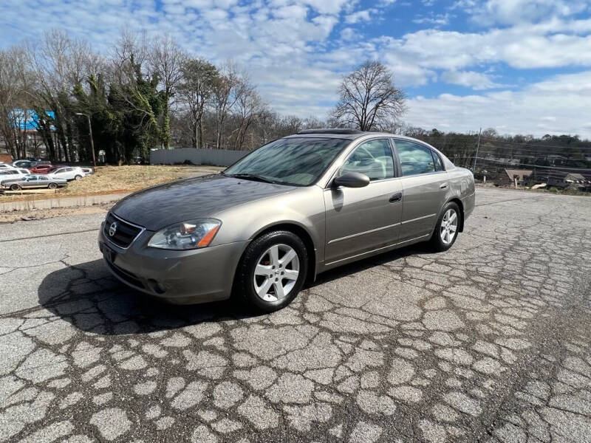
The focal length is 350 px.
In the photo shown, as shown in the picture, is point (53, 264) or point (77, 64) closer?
point (53, 264)

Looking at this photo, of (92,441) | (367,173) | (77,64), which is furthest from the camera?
(77,64)

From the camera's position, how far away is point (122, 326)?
107 inches

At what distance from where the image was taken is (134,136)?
42.2 metres

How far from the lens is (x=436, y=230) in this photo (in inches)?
187

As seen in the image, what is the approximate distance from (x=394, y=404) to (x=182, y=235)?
1797mm

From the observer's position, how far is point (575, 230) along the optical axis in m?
6.96

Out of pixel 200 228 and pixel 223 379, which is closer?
pixel 223 379

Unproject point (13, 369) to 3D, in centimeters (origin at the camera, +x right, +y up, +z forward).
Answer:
(-176, -92, 219)

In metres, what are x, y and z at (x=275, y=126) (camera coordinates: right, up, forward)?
(-3.63, 17.59, 65.06)

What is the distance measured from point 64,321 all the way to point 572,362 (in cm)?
381

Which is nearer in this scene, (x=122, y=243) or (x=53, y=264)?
(x=122, y=243)

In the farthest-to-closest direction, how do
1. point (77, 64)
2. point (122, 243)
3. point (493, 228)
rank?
1. point (77, 64)
2. point (493, 228)
3. point (122, 243)

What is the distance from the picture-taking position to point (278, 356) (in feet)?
7.95

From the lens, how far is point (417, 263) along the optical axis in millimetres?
4496

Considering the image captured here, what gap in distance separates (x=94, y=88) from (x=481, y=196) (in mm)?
43740

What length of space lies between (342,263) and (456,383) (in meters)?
1.56

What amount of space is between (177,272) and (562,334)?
123 inches

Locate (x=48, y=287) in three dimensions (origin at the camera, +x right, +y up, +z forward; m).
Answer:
(-2.38, -0.64, 3.39)

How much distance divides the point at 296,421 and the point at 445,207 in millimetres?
3711

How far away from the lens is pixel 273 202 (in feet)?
9.69

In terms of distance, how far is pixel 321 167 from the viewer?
349 centimetres

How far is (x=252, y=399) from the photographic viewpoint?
2.00 m
